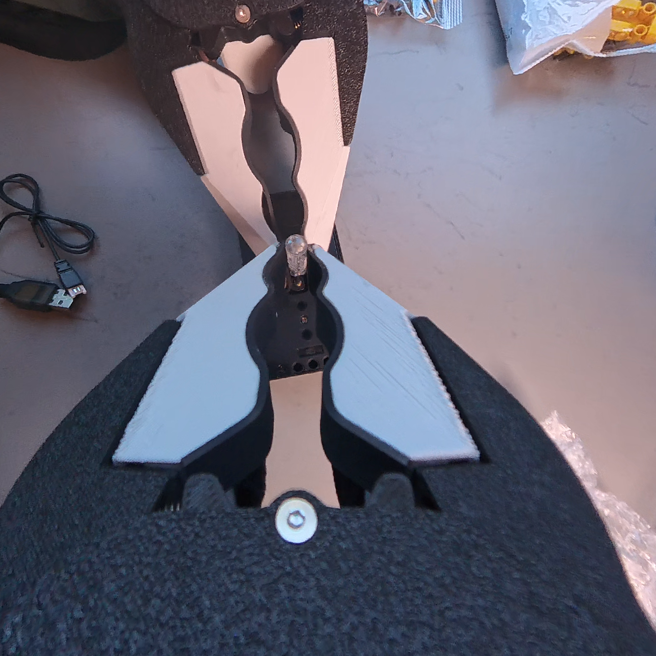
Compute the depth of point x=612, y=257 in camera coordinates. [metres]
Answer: Around 0.243 metres.
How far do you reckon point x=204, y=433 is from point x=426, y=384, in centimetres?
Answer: Looks like 4.6 centimetres.
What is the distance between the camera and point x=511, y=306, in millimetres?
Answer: Roughly 234 millimetres from the viewpoint.
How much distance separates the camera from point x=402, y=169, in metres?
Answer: It's roughly 0.239 metres from the lens.
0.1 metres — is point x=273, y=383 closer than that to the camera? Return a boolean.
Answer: false
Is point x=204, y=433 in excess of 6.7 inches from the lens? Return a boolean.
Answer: false
